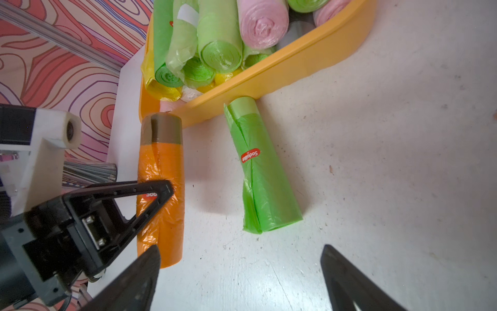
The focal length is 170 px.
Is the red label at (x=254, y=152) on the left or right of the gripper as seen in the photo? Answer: right
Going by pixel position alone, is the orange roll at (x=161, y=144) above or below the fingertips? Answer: above
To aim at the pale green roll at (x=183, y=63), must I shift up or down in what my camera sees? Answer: up
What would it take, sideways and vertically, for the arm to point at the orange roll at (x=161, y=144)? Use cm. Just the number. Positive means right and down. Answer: (-8.4, -1.5)
